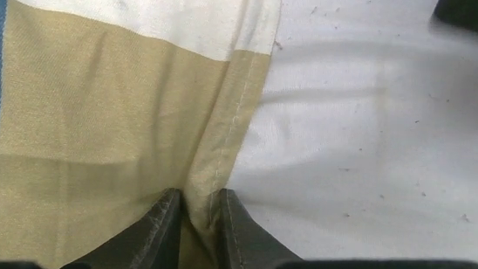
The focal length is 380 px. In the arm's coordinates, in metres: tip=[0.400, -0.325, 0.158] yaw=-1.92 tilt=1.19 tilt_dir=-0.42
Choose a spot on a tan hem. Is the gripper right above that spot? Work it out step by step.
Tan hem: at (216, 153)
Going straight down, the gripper lands at: (200, 197)
Offset right in the image ≈ 0.004 m
Offset up in the image ≈ 0.013 m
Image right, in the arm's axes = (cos(yaw), sin(yaw)) = (cos(-1.92), sin(-1.92)) = (-0.342, -0.940)
Image up, in the arm's axes = (-sin(yaw), cos(yaw)) = (0.940, -0.342)
Move = offset right * image right + offset up * image up = 0.004 * (-0.342, -0.940) + 0.013 * (0.940, -0.342) = (0.011, -0.008) m
Target = tip + move = (0.400, -0.325) + (0.011, -0.008) = (0.411, -0.333) m
Length of the move = sqrt(0.011^2 + (-0.008)^2) = 0.014 m
Lined up (within 0.02 m)? 0.014 < 0.02, so yes
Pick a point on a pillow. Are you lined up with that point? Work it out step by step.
Pillow: at (116, 101)
Going straight down, the gripper lands at: (200, 197)
Offset right in the image ≈ -0.034 m
Offset up in the image ≈ 0.031 m
Image right, in the arm's axes = (cos(yaw), sin(yaw)) = (cos(-1.92), sin(-1.92)) = (-0.342, -0.940)
Image up, in the arm's axes = (-sin(yaw), cos(yaw)) = (0.940, -0.342)
Move = offset right * image right + offset up * image up = -0.034 * (-0.342, -0.940) + 0.031 * (0.940, -0.342) = (0.041, 0.021) m
Target = tip + move = (0.400, -0.325) + (0.041, 0.021) = (0.441, -0.304) m
Length of the move = sqrt(0.041^2 + 0.021^2) = 0.046 m
Lined up (within 0.02 m)? 0.046 >= 0.02, so no
